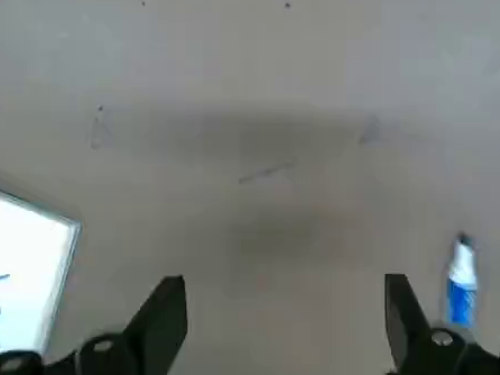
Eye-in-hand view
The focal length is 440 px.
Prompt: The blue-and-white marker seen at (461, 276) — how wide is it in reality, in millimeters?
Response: 19 millimeters

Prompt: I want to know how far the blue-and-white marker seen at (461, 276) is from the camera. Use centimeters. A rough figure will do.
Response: 29 centimeters

